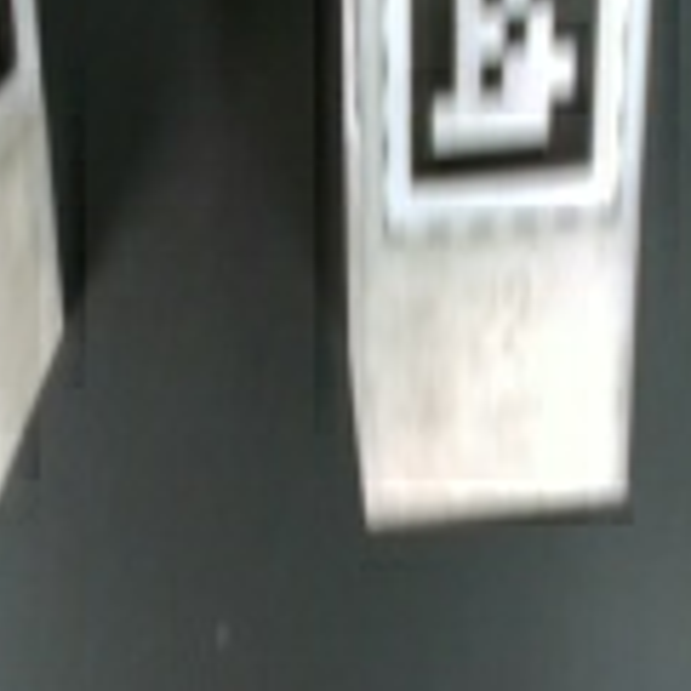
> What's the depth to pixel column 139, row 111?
Close to 121 mm.
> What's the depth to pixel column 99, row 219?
Close to 124 mm.
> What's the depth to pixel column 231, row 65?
Close to 121 mm.
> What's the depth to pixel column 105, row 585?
Close to 134 mm.
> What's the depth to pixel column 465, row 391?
Close to 100 mm.
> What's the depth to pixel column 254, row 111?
Close to 123 mm.
